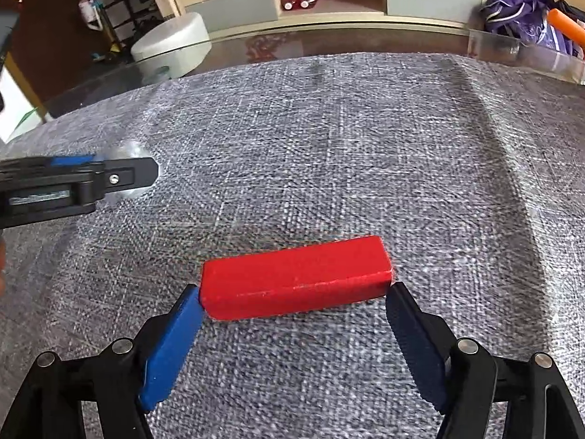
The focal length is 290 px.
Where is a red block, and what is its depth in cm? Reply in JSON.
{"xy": [315, 277], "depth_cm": 11.0}
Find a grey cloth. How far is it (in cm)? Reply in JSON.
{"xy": [509, 204], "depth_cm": 13.5}
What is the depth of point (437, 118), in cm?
18.5
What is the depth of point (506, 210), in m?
0.135
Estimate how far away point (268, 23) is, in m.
1.178
